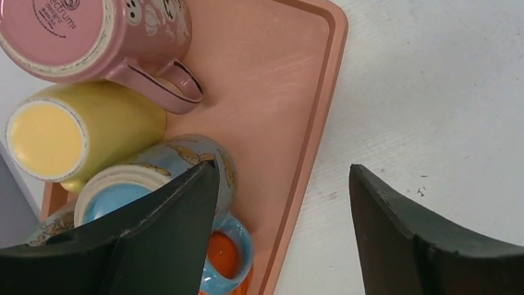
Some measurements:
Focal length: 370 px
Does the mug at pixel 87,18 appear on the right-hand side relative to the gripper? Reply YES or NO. NO.
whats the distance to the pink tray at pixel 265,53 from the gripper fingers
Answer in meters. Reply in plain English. The pink tray is 0.190 metres away.
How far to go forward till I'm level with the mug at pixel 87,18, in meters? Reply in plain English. 0.096 metres forward.
